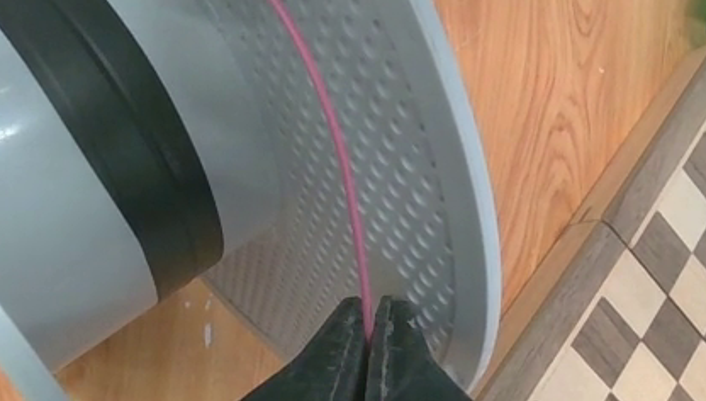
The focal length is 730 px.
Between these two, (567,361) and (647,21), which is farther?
(647,21)

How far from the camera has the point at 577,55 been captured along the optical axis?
373 millimetres

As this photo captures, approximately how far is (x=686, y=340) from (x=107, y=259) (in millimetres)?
296

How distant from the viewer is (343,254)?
0.150 m

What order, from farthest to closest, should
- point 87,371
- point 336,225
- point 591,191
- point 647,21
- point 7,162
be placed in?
point 647,21 > point 591,191 > point 87,371 > point 336,225 > point 7,162

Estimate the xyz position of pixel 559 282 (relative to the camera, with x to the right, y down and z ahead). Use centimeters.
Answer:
(9.2, 3.7, 31.7)

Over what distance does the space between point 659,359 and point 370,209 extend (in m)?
0.254

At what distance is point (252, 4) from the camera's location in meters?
0.126

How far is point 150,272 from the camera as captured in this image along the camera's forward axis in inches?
5.71

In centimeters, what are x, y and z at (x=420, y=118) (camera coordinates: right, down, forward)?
(1.0, -1.2, 10.8)

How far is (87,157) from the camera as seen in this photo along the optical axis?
129 mm

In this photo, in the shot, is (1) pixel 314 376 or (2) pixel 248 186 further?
(2) pixel 248 186

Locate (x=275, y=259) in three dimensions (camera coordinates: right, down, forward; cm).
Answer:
(-1.8, 1.4, 17.6)

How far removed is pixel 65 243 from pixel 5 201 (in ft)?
0.039

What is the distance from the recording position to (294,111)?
13.5 cm

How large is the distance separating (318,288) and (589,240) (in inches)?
7.80

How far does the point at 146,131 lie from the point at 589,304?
0.241 metres

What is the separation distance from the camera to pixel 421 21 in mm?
97

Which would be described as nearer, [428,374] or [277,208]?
[428,374]

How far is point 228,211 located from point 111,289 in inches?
1.07

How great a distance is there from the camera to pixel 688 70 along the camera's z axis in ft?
1.269

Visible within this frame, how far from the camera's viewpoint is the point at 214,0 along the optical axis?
0.439 ft

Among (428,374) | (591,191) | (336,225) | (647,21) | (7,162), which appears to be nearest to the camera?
(428,374)
